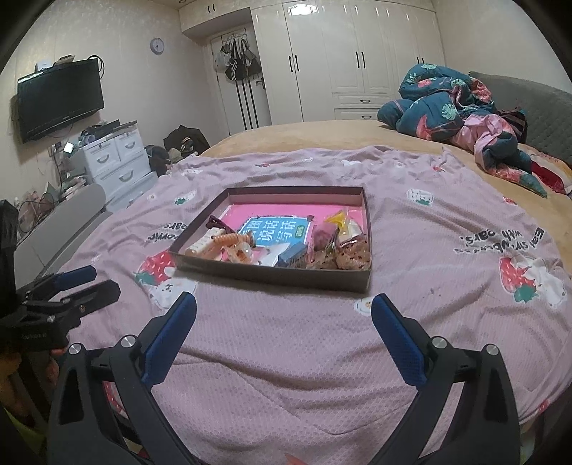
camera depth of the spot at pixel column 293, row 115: 2.44 m.
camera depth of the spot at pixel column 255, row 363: 0.19 m.
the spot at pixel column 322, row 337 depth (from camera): 0.21 m.
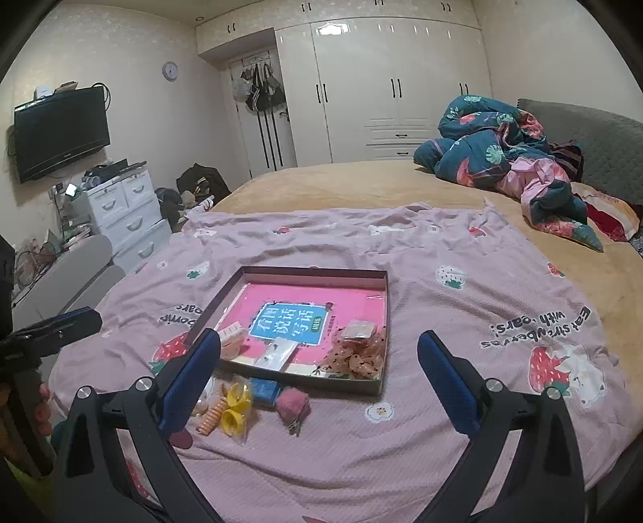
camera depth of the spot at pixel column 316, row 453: 0.21 m.
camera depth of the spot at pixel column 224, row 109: 2.74 m.
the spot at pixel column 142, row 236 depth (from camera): 1.30 m.
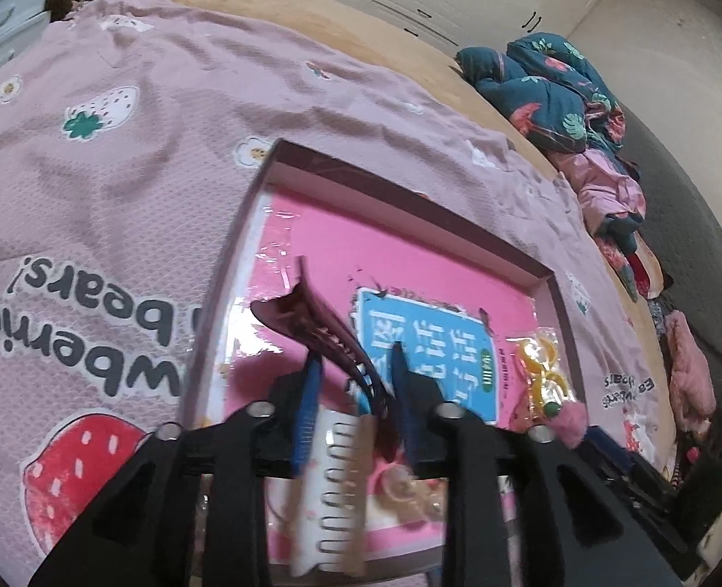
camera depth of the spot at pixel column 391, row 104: 0.34 m.
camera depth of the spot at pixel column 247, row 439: 0.07 m.
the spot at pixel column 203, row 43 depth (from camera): 0.23 m.
